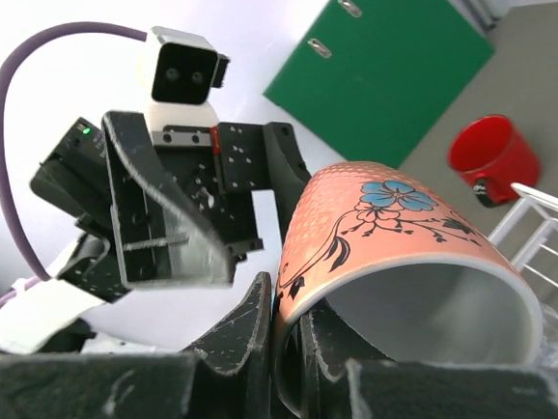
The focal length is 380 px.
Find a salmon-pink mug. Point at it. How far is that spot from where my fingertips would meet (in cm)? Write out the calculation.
Where the fingertips would meet: at (288, 280), depth ≈ 14.9 cm
Salmon-pink mug: at (412, 278), depth ≈ 15.9 cm
Forward = object depth - fingertip depth = 15.9 - 14.9 = 1.0 cm
Right of the fingertips ≈ 5.2 cm
Down from the fingertips ≈ 0.1 cm
Straight-line distance = sqrt(forward^2 + right^2 + down^2) = sqrt(1.0^2 + 5.2^2 + 0.1^2) = 5.3 cm
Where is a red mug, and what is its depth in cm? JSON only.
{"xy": [498, 165], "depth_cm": 44.8}
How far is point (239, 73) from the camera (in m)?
0.681
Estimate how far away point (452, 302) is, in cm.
14.9
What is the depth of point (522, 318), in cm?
11.4
